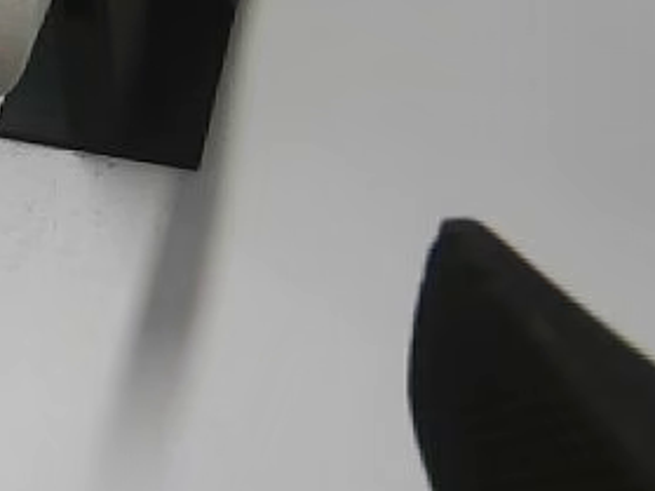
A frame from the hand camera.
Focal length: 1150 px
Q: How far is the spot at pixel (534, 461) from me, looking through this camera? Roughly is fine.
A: The spot at pixel (534, 461) has a depth from the camera of 10 cm.
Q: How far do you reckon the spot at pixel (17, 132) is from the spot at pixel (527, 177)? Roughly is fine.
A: In the real scene, the spot at pixel (17, 132) and the spot at pixel (527, 177) are separated by 19 cm, point to point.
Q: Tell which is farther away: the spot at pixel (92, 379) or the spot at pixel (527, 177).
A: Looking at the spot at pixel (92, 379) and the spot at pixel (527, 177), the one further back is the spot at pixel (527, 177).
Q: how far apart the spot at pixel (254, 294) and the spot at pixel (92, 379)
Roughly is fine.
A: The spot at pixel (254, 294) and the spot at pixel (92, 379) sit about 6 cm from each other.
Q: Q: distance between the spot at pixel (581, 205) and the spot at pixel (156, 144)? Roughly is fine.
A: The spot at pixel (156, 144) lies at a distance from the spot at pixel (581, 205) of about 15 cm.
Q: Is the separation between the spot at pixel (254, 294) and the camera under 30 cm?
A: no
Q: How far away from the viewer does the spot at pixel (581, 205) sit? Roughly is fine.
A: The spot at pixel (581, 205) is at a depth of 43 cm.
